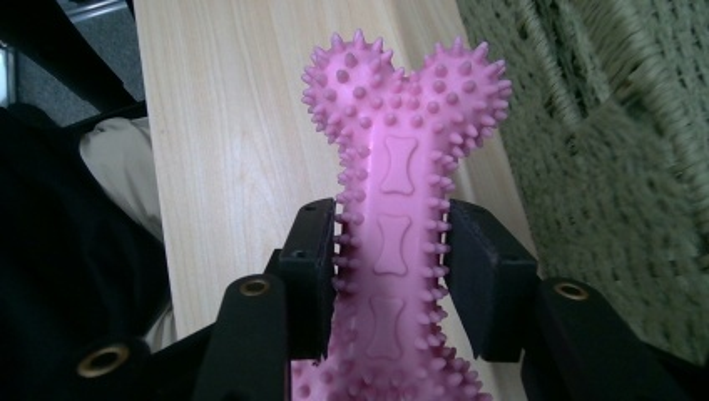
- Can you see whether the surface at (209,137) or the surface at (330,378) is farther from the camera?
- The surface at (209,137).
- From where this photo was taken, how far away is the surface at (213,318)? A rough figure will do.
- 23 centimetres.
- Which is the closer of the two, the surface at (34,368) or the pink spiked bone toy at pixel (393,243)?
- The pink spiked bone toy at pixel (393,243).
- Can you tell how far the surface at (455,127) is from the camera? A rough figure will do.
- 9 centimetres.
